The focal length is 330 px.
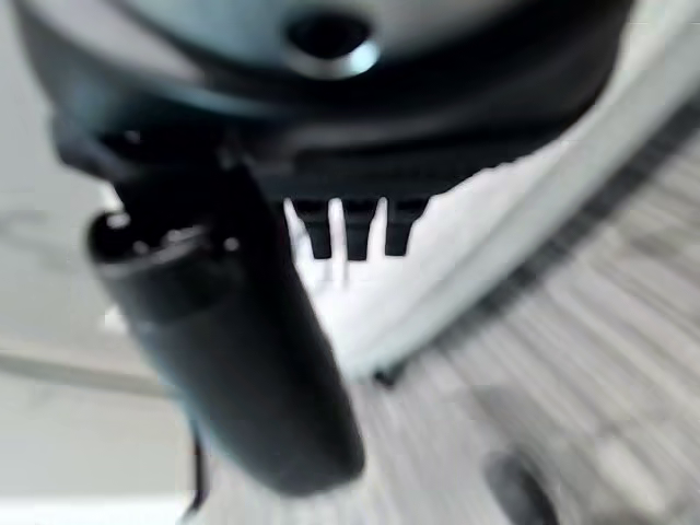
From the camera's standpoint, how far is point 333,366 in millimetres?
86

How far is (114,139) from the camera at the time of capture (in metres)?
0.052

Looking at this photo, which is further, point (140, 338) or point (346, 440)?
point (346, 440)

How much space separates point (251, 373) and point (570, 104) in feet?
0.248

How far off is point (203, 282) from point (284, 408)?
0.035m

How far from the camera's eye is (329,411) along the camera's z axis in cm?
8.2

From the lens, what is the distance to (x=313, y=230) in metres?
0.129

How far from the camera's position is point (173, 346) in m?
0.062

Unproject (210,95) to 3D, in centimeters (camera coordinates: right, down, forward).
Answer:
(-1.9, -2.5, 4.6)

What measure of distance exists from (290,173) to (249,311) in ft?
0.090

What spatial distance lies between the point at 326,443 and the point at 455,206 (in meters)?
0.385

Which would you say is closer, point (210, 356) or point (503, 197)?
point (210, 356)

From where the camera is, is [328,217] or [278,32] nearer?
[278,32]

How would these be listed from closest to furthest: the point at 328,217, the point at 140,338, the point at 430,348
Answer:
the point at 140,338 → the point at 328,217 → the point at 430,348

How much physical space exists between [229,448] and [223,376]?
0.079 ft

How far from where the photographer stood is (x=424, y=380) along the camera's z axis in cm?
84.2

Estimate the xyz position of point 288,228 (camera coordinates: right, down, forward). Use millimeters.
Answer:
(-13, -10, 73)

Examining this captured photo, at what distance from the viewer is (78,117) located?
0.164ft

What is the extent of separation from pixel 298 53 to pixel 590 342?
75.2 cm

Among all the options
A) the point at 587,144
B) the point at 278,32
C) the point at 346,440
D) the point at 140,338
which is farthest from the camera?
the point at 587,144

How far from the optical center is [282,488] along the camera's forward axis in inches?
3.36

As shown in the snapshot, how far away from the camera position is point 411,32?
4.1 centimetres

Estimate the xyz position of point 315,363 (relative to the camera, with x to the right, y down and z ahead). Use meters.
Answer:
(-0.008, 0.021, 0.078)
